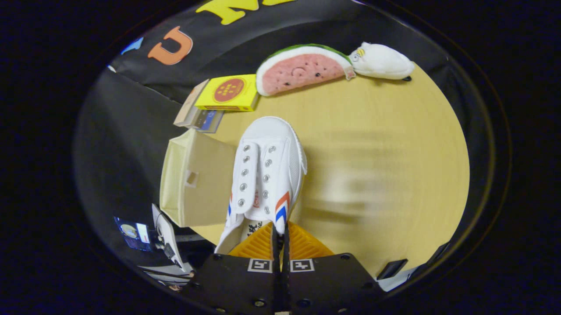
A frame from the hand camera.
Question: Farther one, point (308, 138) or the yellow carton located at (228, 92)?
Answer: It would be the yellow carton located at (228, 92).

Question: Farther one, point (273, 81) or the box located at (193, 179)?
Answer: It would be point (273, 81).

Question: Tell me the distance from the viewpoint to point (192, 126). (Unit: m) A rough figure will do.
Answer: I'd estimate 0.49 m.

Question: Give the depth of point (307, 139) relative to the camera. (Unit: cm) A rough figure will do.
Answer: Maybe 33 cm.

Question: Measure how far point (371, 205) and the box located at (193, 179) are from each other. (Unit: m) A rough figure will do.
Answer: Just about 0.38 m.

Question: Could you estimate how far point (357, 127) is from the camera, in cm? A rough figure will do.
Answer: I'd say 28 cm.

